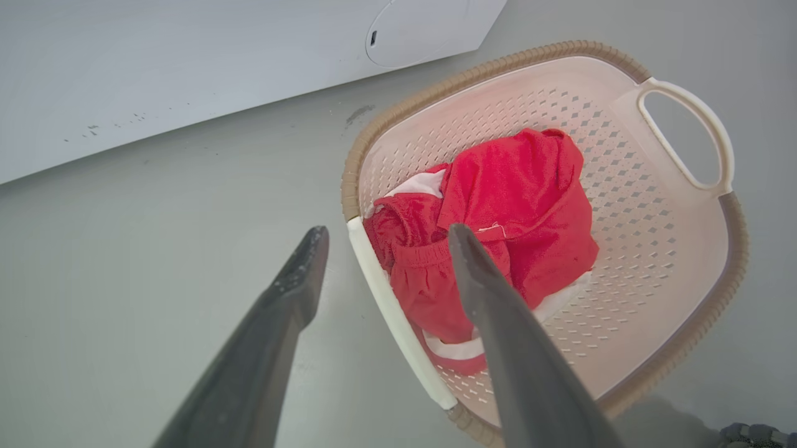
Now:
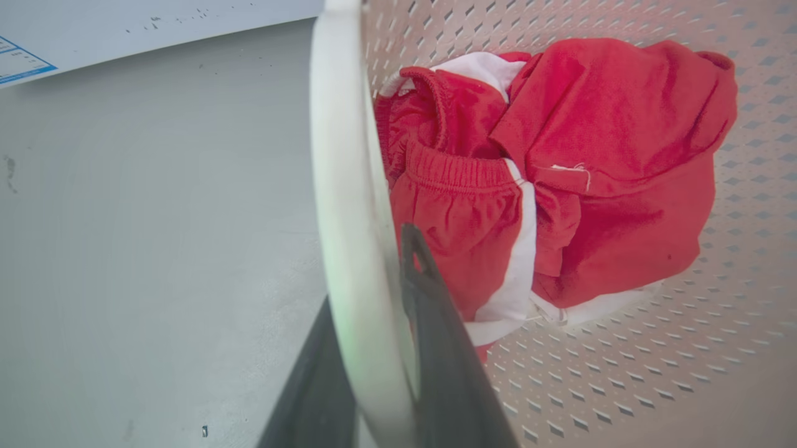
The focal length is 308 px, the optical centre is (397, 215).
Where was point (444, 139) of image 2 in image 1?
moved
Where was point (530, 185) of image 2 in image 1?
moved
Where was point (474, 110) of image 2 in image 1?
moved
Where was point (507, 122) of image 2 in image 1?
moved
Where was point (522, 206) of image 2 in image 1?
moved
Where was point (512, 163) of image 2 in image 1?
moved
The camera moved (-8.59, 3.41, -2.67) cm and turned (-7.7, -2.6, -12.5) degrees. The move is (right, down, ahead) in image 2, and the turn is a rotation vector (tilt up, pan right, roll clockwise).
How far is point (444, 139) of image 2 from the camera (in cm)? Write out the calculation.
In image 1: it moved, so can't triangulate
Estimated depth ≈ 16.9 cm
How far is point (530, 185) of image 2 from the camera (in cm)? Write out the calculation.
In image 1: it moved, so can't triangulate
Estimated depth ≈ 16.6 cm
